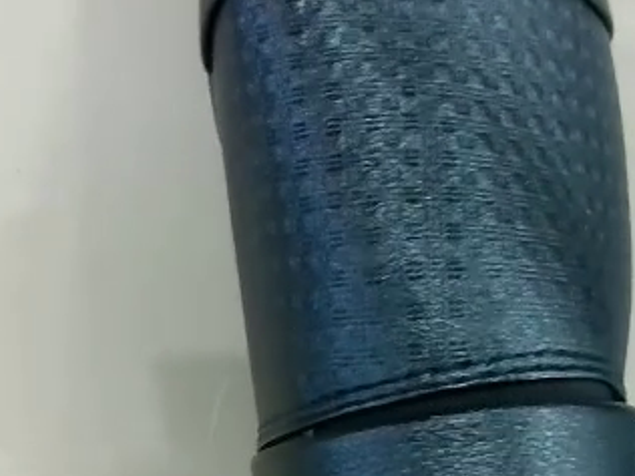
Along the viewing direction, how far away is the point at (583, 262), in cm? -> approximately 11.5 centimetres
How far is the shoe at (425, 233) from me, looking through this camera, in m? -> approximately 0.111 metres
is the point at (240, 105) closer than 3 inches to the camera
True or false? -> false
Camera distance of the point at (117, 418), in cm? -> approximately 18.9 centimetres
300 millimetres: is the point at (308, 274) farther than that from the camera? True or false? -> false
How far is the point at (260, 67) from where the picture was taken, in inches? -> approximately 4.8 inches
